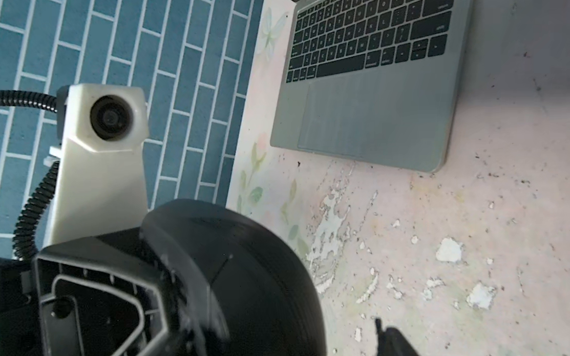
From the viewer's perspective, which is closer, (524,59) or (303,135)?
(524,59)

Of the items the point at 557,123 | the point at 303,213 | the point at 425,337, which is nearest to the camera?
the point at 557,123

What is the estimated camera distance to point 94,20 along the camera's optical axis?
56.7 centimetres

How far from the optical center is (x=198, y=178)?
702 millimetres

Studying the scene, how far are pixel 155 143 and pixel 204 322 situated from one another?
0.613m

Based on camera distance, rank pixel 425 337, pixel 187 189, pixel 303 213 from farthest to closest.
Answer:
pixel 187 189 > pixel 303 213 > pixel 425 337

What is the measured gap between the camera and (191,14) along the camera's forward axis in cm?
64.2

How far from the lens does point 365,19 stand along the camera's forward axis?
374mm

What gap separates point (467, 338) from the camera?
0.847 feet

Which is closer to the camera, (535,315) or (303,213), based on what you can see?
(535,315)

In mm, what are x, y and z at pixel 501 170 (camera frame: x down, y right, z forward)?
(-6, 151, 247)

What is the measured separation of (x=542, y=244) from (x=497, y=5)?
164 millimetres

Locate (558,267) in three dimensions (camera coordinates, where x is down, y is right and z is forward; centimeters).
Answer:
(4.8, 16.3, 21.6)

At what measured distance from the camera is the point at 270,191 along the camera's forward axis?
0.538 m

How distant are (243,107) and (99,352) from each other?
0.625m

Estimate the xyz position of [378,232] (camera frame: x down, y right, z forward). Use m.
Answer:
(0.047, 0.089, 0.340)

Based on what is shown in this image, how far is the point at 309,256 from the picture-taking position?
43.1cm

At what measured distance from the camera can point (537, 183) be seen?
0.228 metres

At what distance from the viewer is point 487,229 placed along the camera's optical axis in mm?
253

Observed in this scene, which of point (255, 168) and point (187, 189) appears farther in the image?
point (187, 189)

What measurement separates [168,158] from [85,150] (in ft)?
1.804

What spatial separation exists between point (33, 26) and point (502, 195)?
2.207 feet

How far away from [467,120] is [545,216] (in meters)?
0.082
